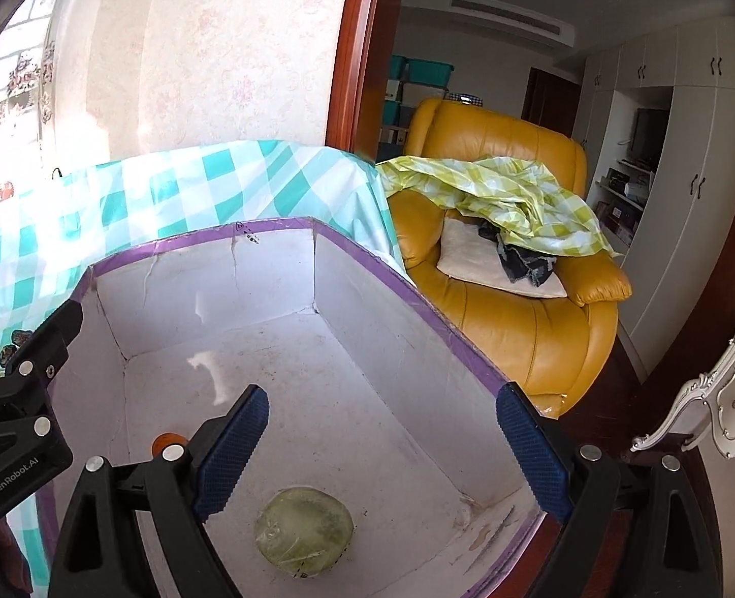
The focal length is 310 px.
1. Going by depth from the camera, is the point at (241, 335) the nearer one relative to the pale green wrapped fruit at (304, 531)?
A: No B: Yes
A
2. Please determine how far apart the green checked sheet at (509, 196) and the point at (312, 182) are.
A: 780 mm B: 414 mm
A
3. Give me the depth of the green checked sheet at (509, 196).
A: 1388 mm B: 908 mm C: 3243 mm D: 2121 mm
B
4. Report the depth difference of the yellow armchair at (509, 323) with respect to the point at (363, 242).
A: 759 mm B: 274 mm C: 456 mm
C
